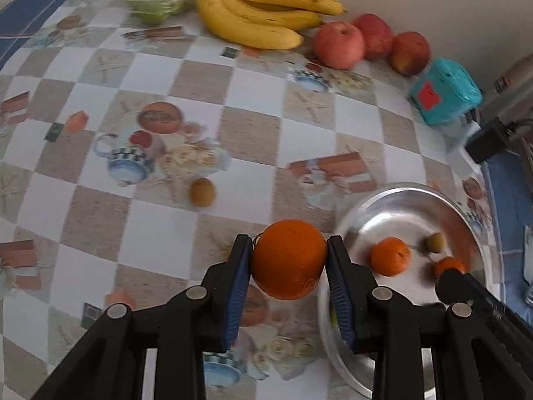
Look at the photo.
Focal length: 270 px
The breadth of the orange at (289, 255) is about 30 mm.
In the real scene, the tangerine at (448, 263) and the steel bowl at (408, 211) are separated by 78 mm, point to point.
